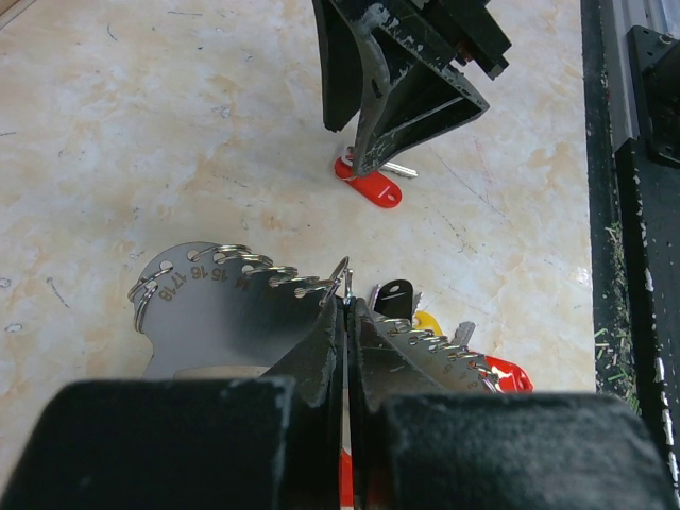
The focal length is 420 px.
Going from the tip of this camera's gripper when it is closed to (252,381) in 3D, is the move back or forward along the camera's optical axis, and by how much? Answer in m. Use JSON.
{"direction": "back", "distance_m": 0.115}

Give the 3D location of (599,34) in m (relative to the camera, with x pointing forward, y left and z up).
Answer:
(0.464, -0.288, 0.250)

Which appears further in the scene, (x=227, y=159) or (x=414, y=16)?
(x=227, y=159)

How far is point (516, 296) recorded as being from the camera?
0.252m

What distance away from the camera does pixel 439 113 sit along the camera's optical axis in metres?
0.215

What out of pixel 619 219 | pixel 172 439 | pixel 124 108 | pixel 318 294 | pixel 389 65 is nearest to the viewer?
pixel 172 439

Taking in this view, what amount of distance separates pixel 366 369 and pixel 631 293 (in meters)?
0.286

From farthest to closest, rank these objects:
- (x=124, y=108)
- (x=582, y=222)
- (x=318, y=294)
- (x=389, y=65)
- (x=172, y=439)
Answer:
(x=582, y=222), (x=124, y=108), (x=389, y=65), (x=318, y=294), (x=172, y=439)

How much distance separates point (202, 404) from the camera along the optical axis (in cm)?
3.3

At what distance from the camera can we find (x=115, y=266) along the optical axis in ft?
0.677

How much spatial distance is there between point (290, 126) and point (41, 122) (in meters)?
0.144

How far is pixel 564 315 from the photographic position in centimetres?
25.4

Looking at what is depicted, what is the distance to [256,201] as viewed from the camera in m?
0.243

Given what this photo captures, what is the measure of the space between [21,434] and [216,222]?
126 millimetres

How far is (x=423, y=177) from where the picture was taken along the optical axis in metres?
0.281

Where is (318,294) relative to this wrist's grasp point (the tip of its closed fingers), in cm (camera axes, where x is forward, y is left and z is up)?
(0.0, 1.1, 0.5)

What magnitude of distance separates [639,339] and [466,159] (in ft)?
0.544

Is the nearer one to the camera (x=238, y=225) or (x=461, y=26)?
(x=461, y=26)

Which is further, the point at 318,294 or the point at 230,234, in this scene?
the point at 230,234

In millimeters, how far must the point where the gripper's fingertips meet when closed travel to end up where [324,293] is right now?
10

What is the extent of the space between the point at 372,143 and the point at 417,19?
0.070 m

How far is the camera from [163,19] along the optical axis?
0.297 m

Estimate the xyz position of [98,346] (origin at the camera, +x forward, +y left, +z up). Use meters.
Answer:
(0.188, 0.113, -0.042)

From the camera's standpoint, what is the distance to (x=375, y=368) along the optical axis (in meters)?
0.085

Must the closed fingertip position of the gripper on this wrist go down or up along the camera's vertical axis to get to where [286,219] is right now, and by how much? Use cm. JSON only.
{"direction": "up", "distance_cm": 4.0}

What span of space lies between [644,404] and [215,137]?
31.0cm

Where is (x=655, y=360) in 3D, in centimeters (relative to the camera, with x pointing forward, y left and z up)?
(25.4, -19.1, -6.5)
